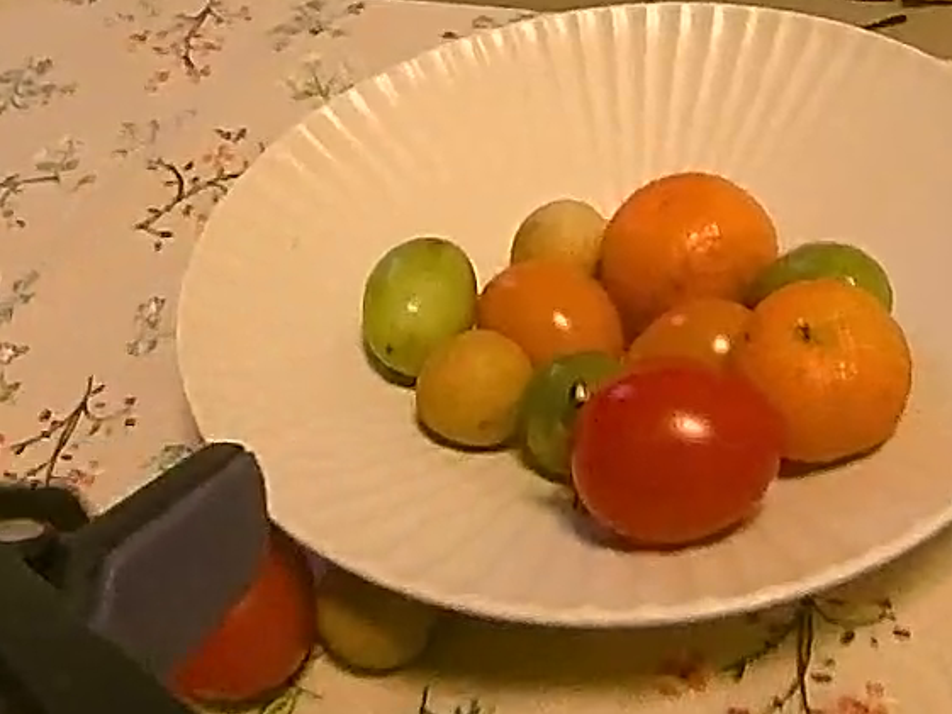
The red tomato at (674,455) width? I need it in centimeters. Around 3.9 cm across.
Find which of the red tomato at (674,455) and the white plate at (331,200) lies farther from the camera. The white plate, I'd say.
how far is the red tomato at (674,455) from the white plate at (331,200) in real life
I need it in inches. It's about 5.5 in.
